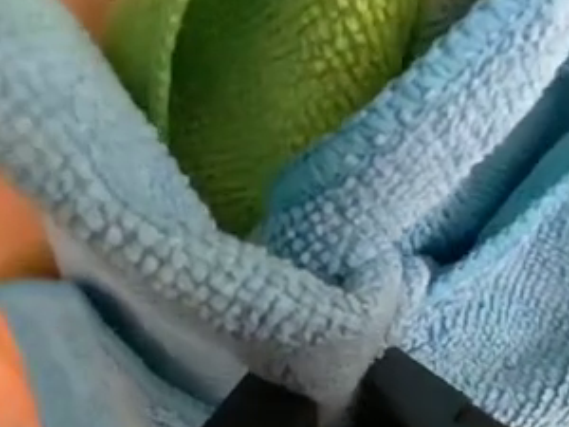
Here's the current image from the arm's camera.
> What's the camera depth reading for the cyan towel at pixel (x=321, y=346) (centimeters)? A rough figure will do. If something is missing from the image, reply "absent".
8 centimetres.
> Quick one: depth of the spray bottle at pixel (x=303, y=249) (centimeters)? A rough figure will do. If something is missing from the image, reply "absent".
absent
